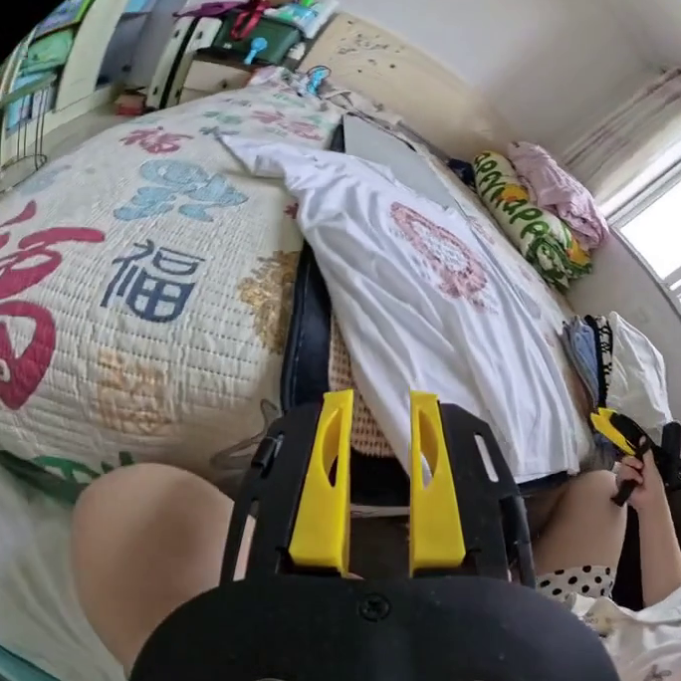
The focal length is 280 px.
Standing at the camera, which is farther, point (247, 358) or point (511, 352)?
point (511, 352)

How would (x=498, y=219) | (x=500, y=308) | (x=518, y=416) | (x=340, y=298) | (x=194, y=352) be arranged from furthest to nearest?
(x=498, y=219), (x=500, y=308), (x=518, y=416), (x=340, y=298), (x=194, y=352)

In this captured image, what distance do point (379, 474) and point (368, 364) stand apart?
0.128 metres

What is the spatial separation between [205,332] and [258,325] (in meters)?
0.059

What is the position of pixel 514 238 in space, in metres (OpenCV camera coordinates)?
(1.212, -0.787, 1.723)

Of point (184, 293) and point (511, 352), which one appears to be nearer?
point (184, 293)

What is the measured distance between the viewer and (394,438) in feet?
0.973

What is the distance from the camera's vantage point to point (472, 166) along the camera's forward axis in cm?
228.2

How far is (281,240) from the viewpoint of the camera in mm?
444

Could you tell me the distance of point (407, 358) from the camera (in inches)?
14.46

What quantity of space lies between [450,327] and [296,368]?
0.295m

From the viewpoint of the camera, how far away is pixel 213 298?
305mm

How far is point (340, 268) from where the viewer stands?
0.405 metres

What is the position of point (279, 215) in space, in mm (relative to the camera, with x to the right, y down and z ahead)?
(-115, -228, 489)

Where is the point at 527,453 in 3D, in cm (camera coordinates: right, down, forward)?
(34.8, 20.3, 41.7)

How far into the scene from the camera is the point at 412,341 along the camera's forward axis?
15.67 inches

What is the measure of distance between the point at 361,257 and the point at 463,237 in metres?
0.619

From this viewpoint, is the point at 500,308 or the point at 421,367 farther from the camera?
the point at 500,308

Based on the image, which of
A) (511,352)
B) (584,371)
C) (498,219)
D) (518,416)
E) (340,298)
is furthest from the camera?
(498,219)

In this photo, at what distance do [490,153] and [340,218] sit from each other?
2.647 m

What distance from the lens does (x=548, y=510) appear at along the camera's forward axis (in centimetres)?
54.4

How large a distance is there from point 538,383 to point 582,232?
197.5cm

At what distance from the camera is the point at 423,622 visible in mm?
33
